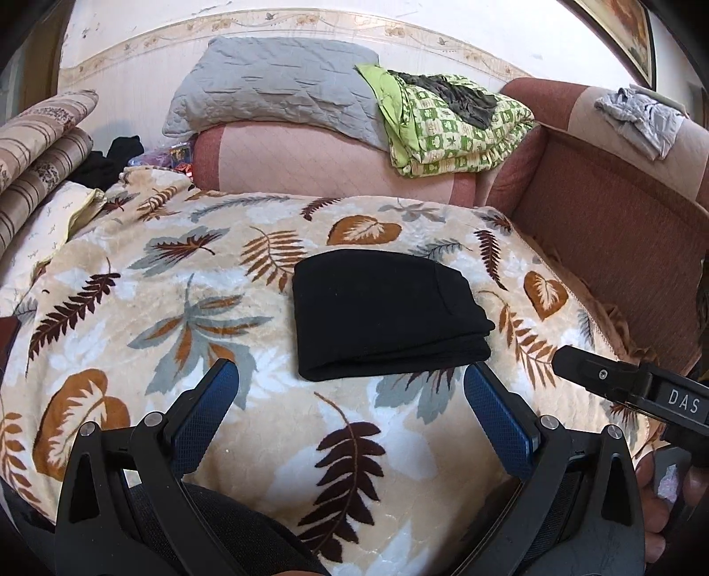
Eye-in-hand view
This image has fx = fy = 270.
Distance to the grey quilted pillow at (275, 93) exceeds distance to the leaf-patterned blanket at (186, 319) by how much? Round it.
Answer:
25 centimeters.
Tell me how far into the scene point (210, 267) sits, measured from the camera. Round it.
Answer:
32 centimeters.
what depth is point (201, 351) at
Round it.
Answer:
23 centimeters.
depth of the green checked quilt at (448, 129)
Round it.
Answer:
53 centimeters.
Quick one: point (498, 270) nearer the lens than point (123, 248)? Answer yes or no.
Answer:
No.
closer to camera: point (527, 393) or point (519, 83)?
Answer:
Point (527, 393).
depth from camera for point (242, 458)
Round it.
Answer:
16 centimeters.
